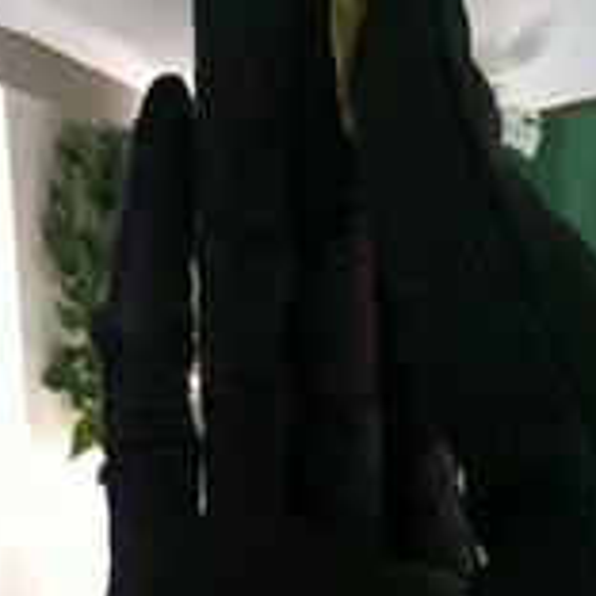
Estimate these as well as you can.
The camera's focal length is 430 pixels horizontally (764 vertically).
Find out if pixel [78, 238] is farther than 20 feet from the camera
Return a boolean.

False

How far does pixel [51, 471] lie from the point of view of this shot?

Around 7.8 feet

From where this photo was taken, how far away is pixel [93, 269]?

Around 8.0 feet

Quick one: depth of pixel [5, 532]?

Around 7.4 feet

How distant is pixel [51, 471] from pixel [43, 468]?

Around 0.2 feet

